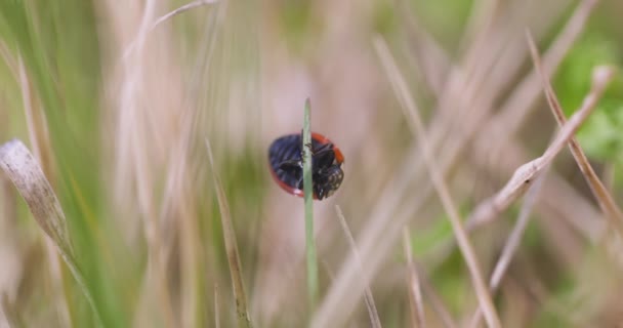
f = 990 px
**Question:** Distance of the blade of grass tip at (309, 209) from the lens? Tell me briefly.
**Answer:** Roughly 8.9 cm from the viewpoint.

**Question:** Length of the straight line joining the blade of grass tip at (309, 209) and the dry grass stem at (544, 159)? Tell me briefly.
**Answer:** Close to 2.2 cm.

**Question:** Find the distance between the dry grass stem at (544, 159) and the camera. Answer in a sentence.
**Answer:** It's roughly 8.9 cm from the lens.

